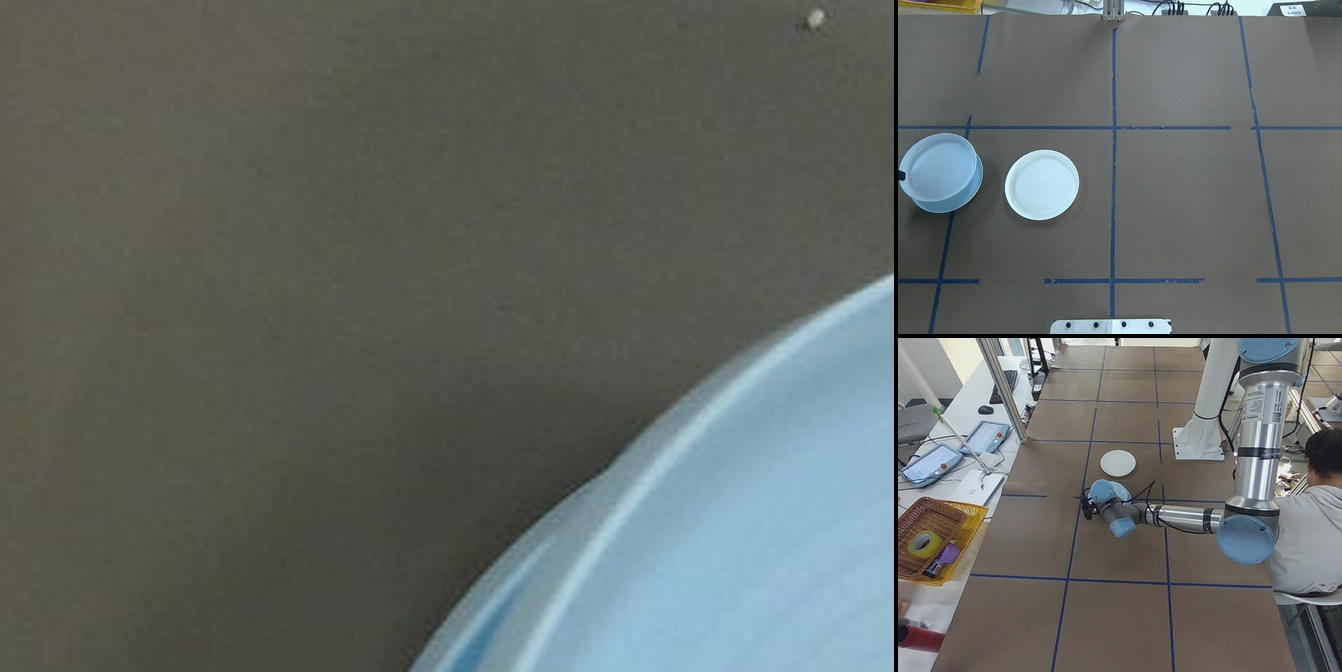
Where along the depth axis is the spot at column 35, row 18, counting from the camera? It's about 16.9 centimetres away.
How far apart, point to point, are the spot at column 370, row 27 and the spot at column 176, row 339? 5.0 centimetres or so.
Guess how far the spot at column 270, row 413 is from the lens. 18.8 centimetres.
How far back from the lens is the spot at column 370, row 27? 18.7 centimetres, roughly.
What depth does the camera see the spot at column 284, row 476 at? The depth is 19.0 centimetres.
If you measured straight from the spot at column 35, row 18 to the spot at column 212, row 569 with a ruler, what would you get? Just about 7.8 centimetres.
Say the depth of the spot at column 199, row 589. Roughly 18.7 centimetres.
